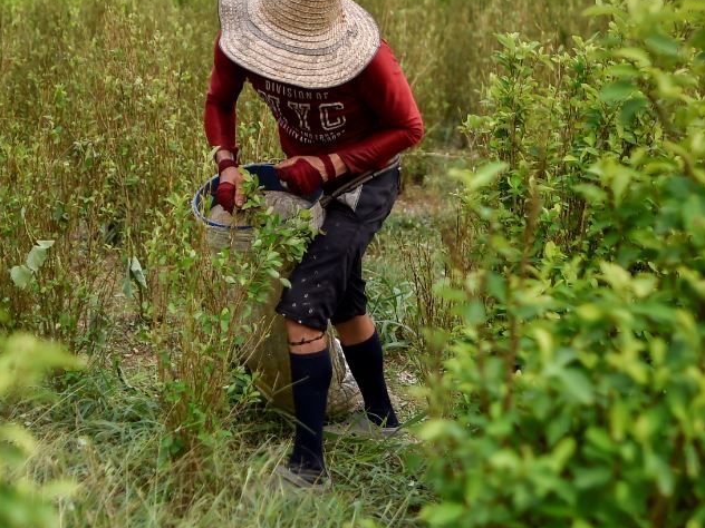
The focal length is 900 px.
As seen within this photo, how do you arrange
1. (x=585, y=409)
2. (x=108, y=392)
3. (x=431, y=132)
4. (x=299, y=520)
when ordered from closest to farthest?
1. (x=585, y=409)
2. (x=299, y=520)
3. (x=108, y=392)
4. (x=431, y=132)

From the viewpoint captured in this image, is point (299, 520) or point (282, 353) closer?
point (299, 520)

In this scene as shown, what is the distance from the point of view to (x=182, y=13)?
650cm

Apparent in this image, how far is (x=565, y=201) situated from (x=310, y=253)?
30.8 inches

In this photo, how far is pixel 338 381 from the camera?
3160 millimetres

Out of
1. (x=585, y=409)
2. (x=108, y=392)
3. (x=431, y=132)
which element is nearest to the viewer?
(x=585, y=409)

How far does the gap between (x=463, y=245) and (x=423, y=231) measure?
6.68 ft

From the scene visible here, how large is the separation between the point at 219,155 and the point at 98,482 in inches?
42.4

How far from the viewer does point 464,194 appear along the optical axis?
2490mm

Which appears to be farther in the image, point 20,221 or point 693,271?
point 20,221

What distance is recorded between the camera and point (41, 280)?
3100 mm

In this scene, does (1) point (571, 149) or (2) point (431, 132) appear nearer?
(1) point (571, 149)

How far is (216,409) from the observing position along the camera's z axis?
2642 mm

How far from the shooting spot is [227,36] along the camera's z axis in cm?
270

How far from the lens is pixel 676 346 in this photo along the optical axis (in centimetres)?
151

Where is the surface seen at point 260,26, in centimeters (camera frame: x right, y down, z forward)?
(-27, -70, 266)

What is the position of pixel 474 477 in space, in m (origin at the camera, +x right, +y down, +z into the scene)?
(0.19, 0.33, 1.42)

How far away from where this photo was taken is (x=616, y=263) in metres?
2.37

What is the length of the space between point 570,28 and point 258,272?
585cm

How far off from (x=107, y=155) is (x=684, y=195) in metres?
2.51

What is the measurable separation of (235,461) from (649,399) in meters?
1.46

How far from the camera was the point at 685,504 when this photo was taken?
175 centimetres

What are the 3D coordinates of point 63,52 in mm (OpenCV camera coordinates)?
(-1562, -1144, 4779)
